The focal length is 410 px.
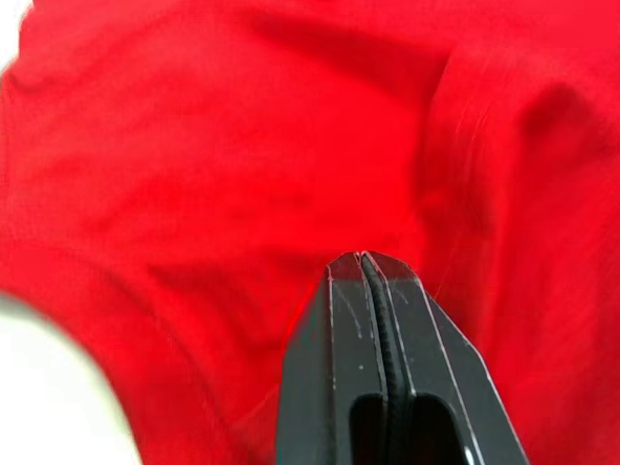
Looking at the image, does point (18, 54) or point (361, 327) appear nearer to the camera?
point (361, 327)

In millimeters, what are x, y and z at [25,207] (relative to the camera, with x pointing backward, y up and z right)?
(-131, 8, -90)

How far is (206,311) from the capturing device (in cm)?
10.6

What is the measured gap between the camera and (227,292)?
10.7 cm

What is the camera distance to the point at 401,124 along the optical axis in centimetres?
11.8

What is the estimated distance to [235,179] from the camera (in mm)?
121

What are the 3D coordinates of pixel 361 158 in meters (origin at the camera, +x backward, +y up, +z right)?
(-0.117, 0.021, 0.015)

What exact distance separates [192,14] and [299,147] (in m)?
0.077

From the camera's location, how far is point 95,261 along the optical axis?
0.382 feet

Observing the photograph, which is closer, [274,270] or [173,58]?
[274,270]

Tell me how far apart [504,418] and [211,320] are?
7.2 centimetres

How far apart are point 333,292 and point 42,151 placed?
12.8 centimetres

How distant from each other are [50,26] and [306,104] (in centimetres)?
12.4

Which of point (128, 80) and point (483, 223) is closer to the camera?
point (483, 223)

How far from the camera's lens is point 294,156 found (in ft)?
0.398

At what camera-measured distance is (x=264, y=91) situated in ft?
0.438

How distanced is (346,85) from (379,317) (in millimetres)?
86

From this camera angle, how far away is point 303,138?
12.4 centimetres

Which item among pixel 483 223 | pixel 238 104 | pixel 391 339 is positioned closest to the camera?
pixel 391 339

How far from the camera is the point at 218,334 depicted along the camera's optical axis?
10.3 cm

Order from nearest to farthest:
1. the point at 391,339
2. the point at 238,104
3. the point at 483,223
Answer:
1. the point at 391,339
2. the point at 483,223
3. the point at 238,104

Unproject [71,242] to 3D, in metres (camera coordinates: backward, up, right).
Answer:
(-0.121, -0.003, -0.070)
